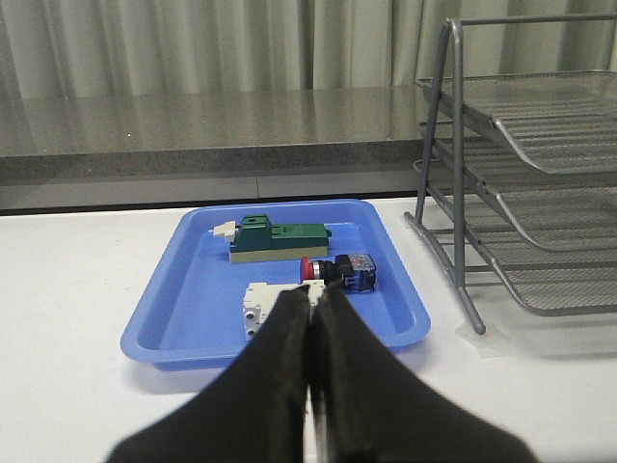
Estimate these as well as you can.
The blue tray @ 164,309 from the spot at pixel 53,385, distance?
4.3 inches
Say which is nearer to the lens: the spot at pixel 359,204 or the spot at pixel 483,255.
the spot at pixel 483,255
How far apart are the spot at pixel 483,255 and the spot at pixel 13,42 in real space, point to point?
48.5 inches
Quick one: depth of the blue tray @ 164,309?
18.2 inches
Is the spot at pixel 53,385 more remote from the camera than the spot at pixel 223,23?
no
